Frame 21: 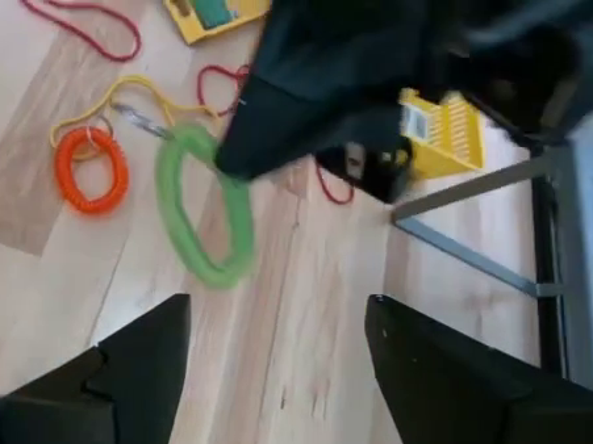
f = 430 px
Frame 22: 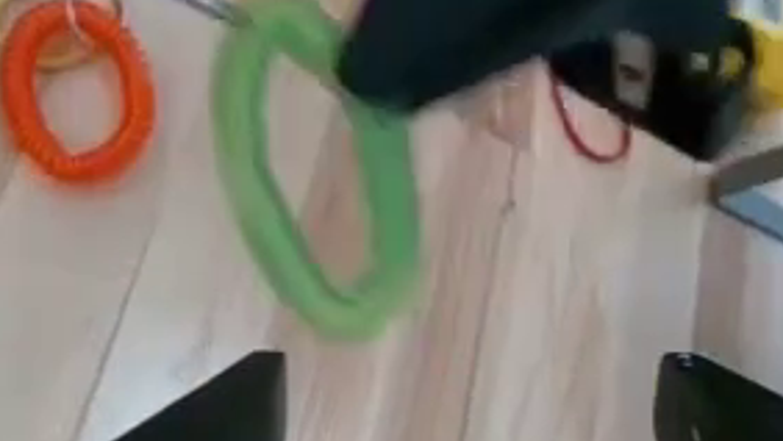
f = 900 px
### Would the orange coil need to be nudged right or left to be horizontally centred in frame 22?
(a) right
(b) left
(a) right

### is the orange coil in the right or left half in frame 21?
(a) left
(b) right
(a) left

